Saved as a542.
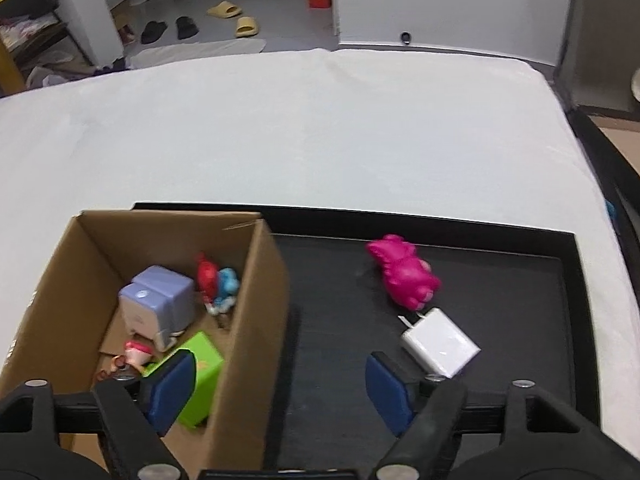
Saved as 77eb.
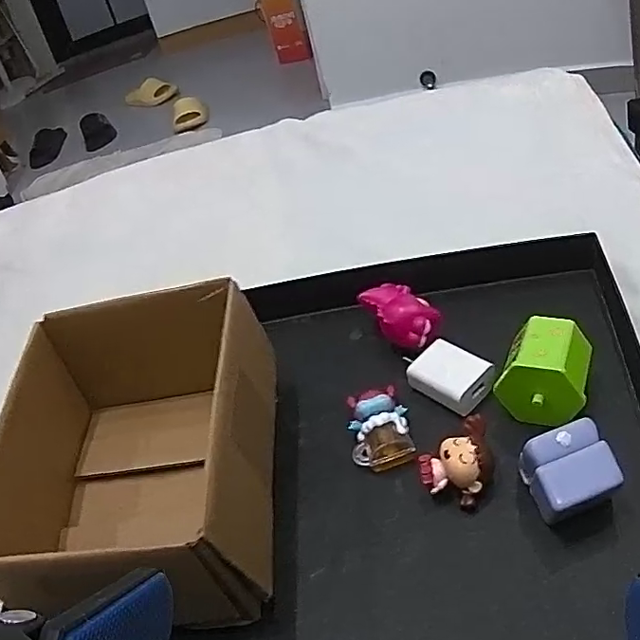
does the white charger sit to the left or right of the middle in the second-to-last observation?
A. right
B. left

A. right

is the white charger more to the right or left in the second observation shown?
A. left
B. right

B. right

